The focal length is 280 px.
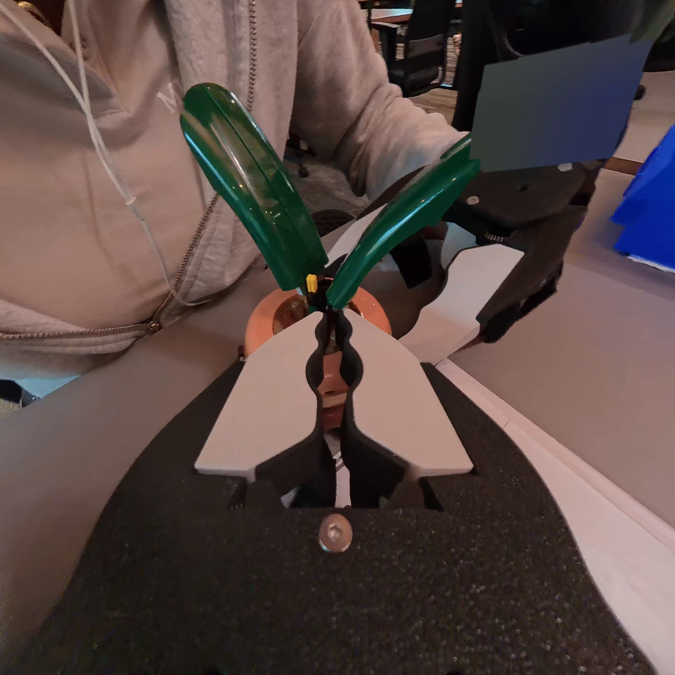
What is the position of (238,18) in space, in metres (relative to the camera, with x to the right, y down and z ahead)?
(-0.063, -0.203, 0.180)

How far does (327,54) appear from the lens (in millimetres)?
269

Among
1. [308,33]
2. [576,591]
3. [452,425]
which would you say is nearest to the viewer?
[576,591]

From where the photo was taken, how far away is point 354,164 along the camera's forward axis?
350mm

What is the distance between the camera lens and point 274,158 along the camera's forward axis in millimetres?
115

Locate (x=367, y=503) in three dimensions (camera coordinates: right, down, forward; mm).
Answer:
(17, 95, 161)

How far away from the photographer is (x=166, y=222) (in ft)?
0.73

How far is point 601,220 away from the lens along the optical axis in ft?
1.07

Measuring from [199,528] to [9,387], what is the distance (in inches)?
21.76

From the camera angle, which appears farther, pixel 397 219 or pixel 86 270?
pixel 86 270

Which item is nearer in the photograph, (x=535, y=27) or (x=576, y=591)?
(x=576, y=591)

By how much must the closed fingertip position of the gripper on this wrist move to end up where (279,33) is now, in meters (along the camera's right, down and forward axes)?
(-0.043, -0.220, 0.072)

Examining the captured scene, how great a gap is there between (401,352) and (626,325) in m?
0.26

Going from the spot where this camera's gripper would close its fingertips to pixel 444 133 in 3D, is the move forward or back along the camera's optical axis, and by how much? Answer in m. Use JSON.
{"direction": "forward", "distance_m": 0.135}

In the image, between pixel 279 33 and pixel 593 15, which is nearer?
pixel 593 15

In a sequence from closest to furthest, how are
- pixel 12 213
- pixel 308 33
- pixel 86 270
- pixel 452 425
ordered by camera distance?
pixel 452 425 → pixel 12 213 → pixel 86 270 → pixel 308 33

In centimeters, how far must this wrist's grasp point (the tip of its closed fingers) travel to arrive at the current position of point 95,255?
19.4

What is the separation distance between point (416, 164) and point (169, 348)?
0.29 metres

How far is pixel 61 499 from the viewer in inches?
6.70

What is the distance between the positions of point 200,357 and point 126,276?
0.277 ft

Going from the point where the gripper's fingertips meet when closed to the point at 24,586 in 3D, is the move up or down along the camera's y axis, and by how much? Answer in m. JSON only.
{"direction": "down", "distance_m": 0.139}

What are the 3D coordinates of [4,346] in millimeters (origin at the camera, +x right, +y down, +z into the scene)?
(-213, 6, 181)

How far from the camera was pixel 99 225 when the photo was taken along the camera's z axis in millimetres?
205

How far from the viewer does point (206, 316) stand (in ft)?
0.85

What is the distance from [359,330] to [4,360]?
245 millimetres

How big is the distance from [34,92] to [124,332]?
15.1 centimetres

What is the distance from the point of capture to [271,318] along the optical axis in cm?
15.6
